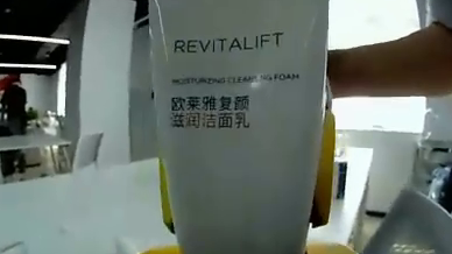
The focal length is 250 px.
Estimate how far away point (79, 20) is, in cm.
244.6
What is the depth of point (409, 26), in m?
2.000
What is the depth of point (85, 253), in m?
0.389
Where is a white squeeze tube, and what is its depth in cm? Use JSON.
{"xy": [238, 30], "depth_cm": 5.8}
